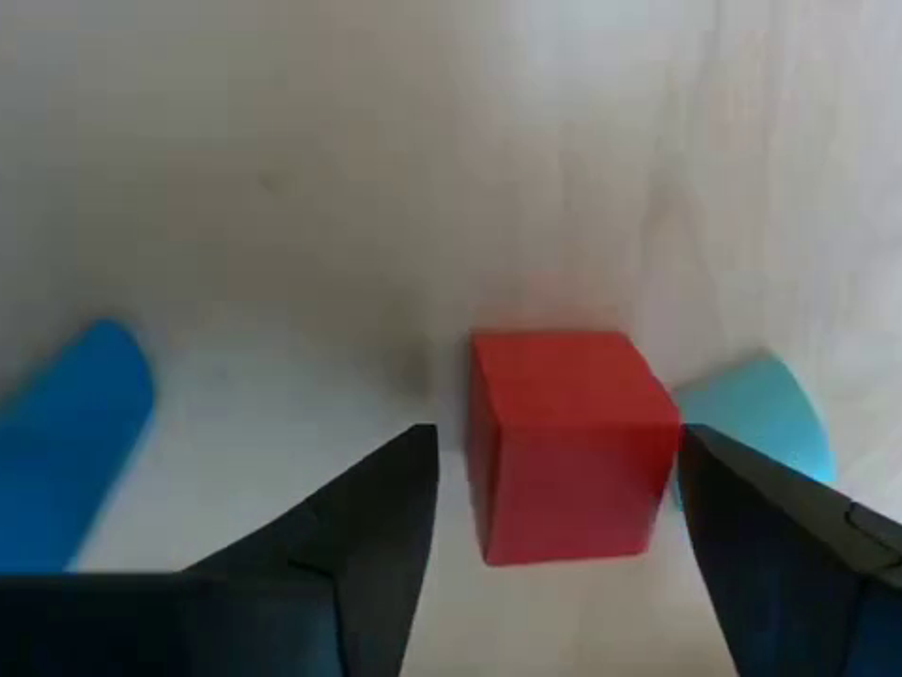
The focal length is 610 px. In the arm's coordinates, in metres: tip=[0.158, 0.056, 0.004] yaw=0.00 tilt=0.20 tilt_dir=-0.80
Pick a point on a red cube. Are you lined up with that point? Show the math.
Red cube: pixel (568, 442)
Spot straight below the gripper: (558, 446)
Offset right in the image ≈ -0.002 m
Offset up in the image ≈ 0.011 m
Image right, in the arm's axes = (cos(yaw), sin(yaw)) = (cos(0.00), sin(0.00)) = (1.000, 0.000)
Image up, in the arm's axes = (-sin(yaw), cos(yaw)) = (0.000, 1.000)
Move = offset right × image right + offset up × image up = -0.002 × (1.000, 0.000) + 0.011 × (0.000, 1.000) = (-0.002, 0.011) m
Target = tip + move = (0.158, 0.056) + (-0.002, 0.011) = (0.156, 0.067) m
Distance to move = √((-0.002)² + 0.011²) = 0.011 m
Lined up (within 0.02 m)? 0.011 < 0.02, so yes
